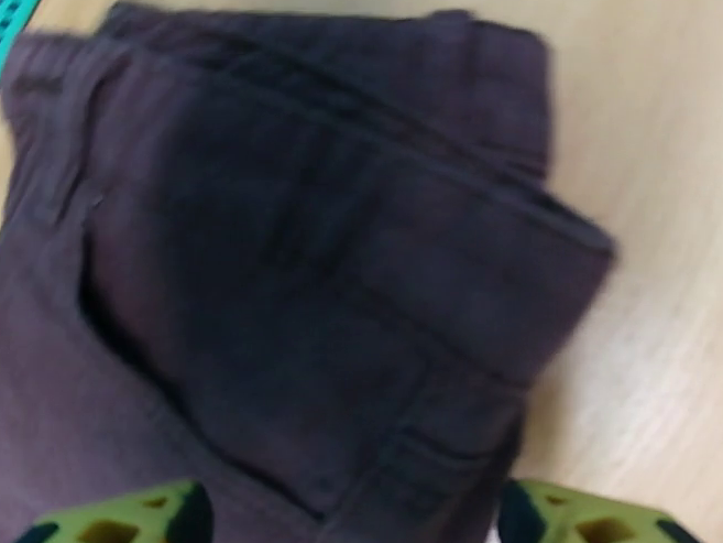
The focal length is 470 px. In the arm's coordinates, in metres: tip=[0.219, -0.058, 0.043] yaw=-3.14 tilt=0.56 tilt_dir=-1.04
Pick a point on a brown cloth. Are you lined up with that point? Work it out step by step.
Brown cloth: pixel (287, 278)
Spot straight below the gripper: (390, 475)
Error right in the picture ≈ -0.026 m
Error up in the picture ≈ 0.049 m
Picture right, in the arm's axes = (cos(yaw), sin(yaw)) = (cos(-3.14), sin(-3.14)) = (-1.000, -0.002)
Picture up, in the arm's axes = (-sin(yaw), cos(yaw)) = (0.002, -1.000)
Move = error right · picture right + error up · picture up = -0.026 · (-1.000, -0.002) + 0.049 · (0.002, -1.000) = (0.026, -0.049) m
Target = tip + move = (0.219, -0.058) + (0.026, -0.049) = (0.245, -0.107) m
Length of the move = √(0.026² + (-0.049)²) = 0.055 m
Lined up (within 0.02 m)? 0.055 ≥ 0.02, so no
